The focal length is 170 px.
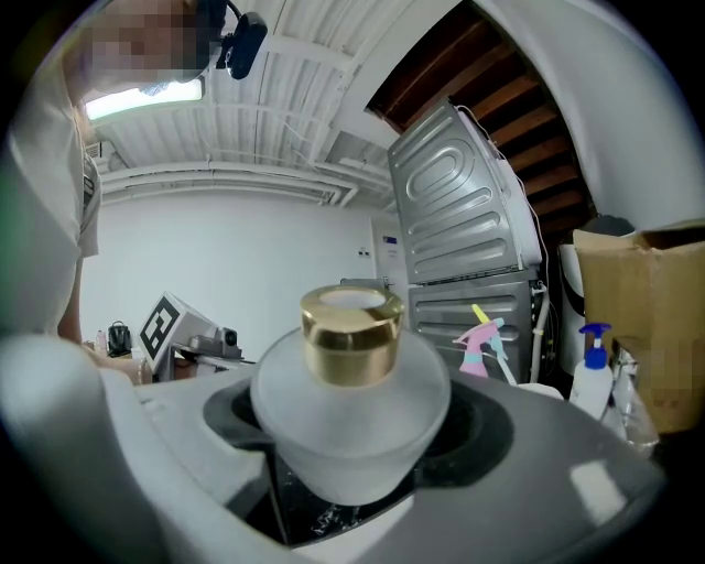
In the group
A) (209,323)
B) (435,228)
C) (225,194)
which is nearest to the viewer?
(209,323)

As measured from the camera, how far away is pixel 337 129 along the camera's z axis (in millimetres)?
1247

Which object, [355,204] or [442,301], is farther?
[355,204]

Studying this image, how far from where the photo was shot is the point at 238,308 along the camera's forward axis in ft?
5.106

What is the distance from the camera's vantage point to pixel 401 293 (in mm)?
2693

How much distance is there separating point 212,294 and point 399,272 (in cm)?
262.8

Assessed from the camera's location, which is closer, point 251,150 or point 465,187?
point 465,187

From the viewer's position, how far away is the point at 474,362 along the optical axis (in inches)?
9.07

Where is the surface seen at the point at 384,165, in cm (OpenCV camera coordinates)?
(42.9, -159.2, 203.3)

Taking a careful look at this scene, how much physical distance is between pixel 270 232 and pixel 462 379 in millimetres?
2167

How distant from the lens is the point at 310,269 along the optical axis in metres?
2.018

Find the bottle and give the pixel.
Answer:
(349, 411)

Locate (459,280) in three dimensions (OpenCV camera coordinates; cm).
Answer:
(39.5, 0.1, 56.1)

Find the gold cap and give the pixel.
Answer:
[353, 335]

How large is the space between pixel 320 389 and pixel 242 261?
6.626ft

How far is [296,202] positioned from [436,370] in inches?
95.64

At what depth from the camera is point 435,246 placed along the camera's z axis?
646mm

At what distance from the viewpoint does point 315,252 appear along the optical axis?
6.858ft

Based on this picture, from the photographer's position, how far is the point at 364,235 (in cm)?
251.9
